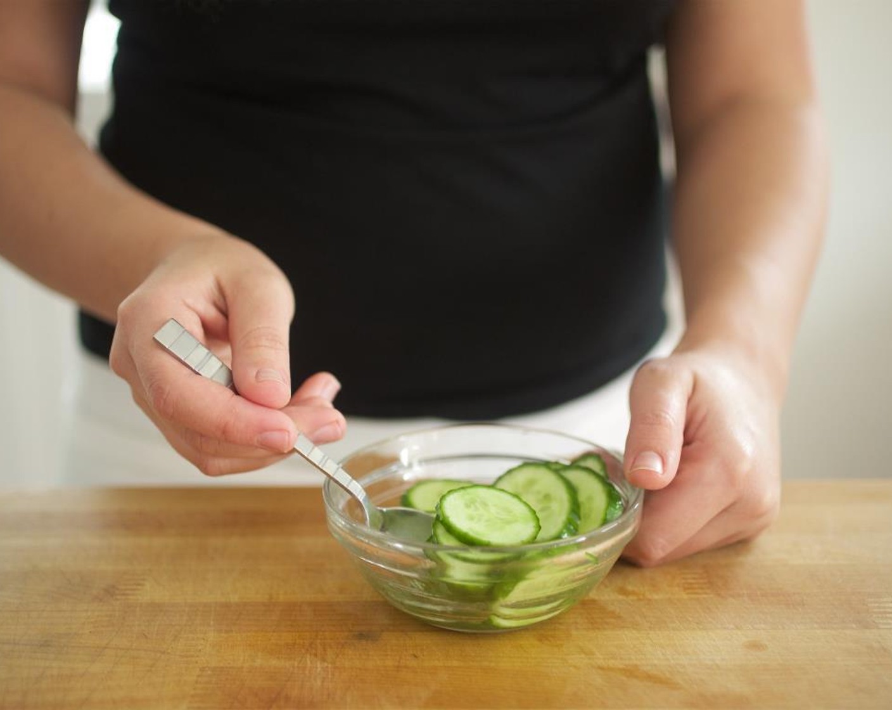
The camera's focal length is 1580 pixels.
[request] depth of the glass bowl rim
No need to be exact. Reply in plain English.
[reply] The depth is 61 centimeters.
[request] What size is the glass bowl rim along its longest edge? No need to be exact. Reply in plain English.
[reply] Looks like 13 centimeters.
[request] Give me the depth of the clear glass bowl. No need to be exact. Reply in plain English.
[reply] Estimated at 61 centimeters.
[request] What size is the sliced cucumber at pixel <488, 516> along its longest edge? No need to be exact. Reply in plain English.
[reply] 4 centimeters end to end.
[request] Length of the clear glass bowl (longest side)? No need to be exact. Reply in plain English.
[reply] Maybe 12 centimeters.
